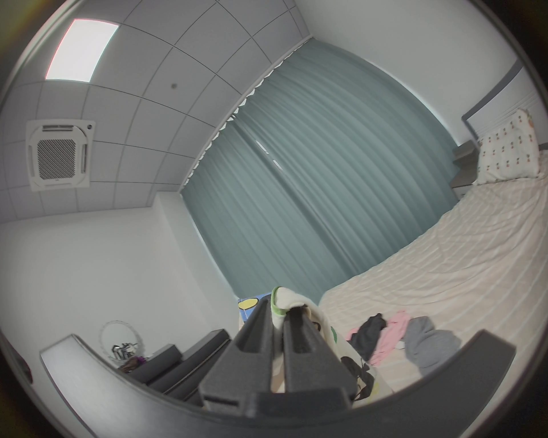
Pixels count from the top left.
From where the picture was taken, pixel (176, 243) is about one hundred eighty-nine centimetres away.
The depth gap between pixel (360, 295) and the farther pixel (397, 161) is twenty-five centimetres.
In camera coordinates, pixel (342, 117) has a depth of one hundred twenty-four centimetres.
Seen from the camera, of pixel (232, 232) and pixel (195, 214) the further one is pixel (195, 214).
